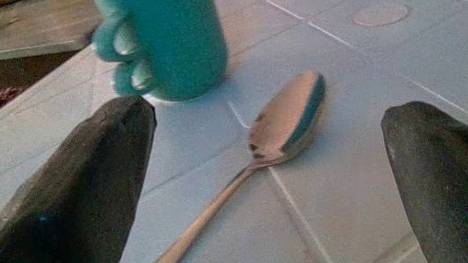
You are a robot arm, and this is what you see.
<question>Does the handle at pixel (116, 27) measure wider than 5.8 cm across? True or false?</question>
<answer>false</answer>
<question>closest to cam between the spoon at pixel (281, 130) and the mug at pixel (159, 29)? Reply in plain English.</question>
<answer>Looking at the spoon at pixel (281, 130) and the mug at pixel (159, 29), what sits nearer the lens is the spoon.</answer>
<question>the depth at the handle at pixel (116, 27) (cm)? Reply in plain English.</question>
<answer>The range from the camera to the handle at pixel (116, 27) is 21.4 cm.</answer>
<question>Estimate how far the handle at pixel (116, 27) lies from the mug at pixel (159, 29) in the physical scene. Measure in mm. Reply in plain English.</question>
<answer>A straight line from the mug at pixel (159, 29) to the handle at pixel (116, 27) would be 26 mm long.</answer>
